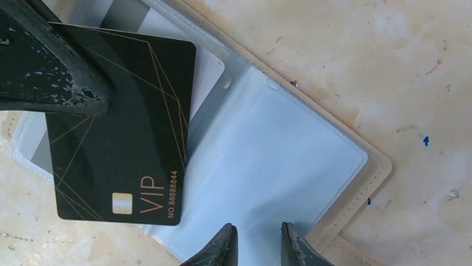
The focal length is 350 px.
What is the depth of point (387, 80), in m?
0.14
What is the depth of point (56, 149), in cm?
14.0
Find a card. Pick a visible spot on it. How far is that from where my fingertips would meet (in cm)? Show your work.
Where the fingertips would meet: pixel (258, 230), depth ~ 14.9 cm
Card: pixel (118, 152), depth ~ 14.4 cm
Forward = object depth - fingertip depth = 14.4 - 14.9 = -0.5 cm
Right of the fingertips ~ -5.8 cm
Down from the fingertips ~ -3.2 cm
Total distance = sqrt(forward**2 + right**2 + down**2) = sqrt((-0.5)**2 + (-5.8)**2 + (-3.2)**2) = 6.6 cm
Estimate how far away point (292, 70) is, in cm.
14.8
